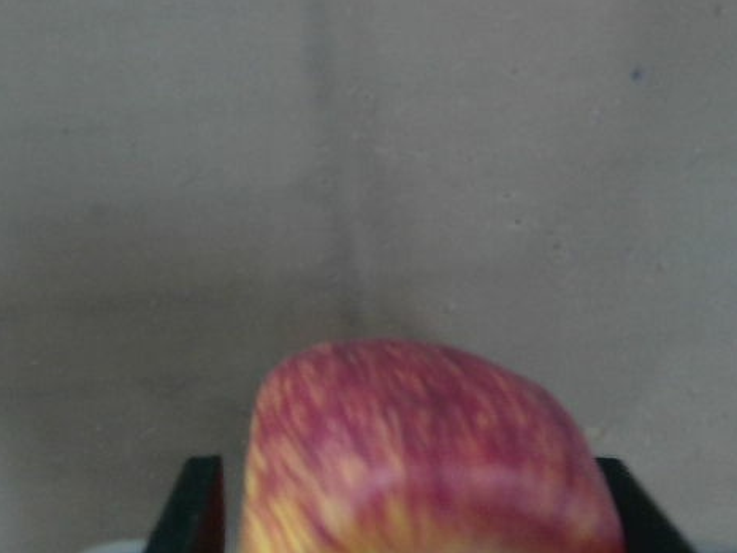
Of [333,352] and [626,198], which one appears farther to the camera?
[626,198]

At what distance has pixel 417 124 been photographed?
0.490 ft

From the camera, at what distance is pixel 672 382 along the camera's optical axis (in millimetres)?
167

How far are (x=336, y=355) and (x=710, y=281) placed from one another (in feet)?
0.276

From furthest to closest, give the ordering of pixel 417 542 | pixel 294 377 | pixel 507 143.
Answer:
pixel 507 143, pixel 294 377, pixel 417 542

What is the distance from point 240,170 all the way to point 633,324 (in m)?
0.090

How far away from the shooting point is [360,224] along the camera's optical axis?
0.510 feet

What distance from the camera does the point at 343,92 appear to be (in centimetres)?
14.7

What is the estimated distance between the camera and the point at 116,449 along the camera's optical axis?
0.559 feet

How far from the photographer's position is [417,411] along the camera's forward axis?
11.4 cm

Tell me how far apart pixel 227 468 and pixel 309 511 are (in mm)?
69

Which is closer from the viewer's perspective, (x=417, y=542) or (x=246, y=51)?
(x=417, y=542)

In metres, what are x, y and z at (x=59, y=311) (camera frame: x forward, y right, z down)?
(0.161, -0.068, 0.008)

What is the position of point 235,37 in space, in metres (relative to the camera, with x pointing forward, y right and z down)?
(0.144, -0.026, -0.047)

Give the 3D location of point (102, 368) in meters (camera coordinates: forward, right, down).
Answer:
(0.165, -0.060, 0.021)

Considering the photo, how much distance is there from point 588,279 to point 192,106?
0.090 m

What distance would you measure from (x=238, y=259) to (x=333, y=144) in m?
0.032

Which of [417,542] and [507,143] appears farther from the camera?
[507,143]

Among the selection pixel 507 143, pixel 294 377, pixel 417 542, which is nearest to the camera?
pixel 417 542

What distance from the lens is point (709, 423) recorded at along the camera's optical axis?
170mm

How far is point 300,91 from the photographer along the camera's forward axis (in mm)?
147

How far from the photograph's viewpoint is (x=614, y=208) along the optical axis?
15.5 cm

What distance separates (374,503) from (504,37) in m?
0.091
